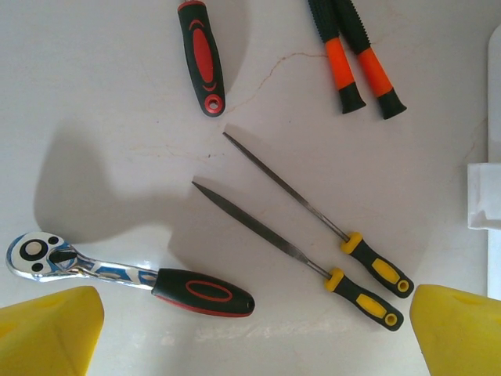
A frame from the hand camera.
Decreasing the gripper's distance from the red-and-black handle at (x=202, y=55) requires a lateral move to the left.
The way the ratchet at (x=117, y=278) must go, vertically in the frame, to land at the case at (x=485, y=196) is up.
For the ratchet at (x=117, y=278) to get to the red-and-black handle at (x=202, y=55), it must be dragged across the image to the right.
